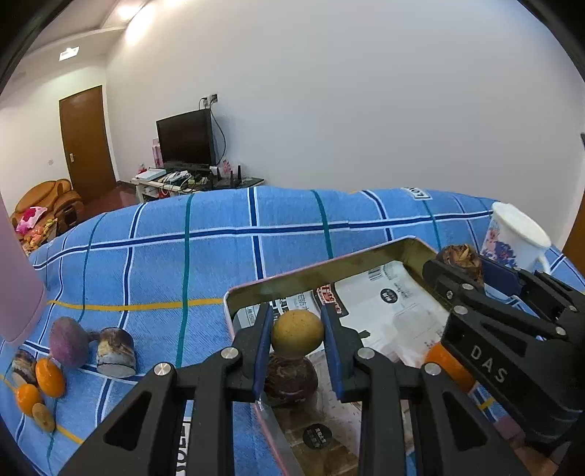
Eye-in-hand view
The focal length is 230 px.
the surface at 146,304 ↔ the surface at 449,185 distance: 122 cm
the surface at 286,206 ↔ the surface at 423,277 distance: 17 cm
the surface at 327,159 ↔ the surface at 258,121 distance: 54 cm
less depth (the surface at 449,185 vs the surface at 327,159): the surface at 449,185
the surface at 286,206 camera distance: 25 cm
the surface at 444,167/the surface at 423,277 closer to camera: the surface at 423,277
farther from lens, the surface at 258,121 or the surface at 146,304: the surface at 258,121
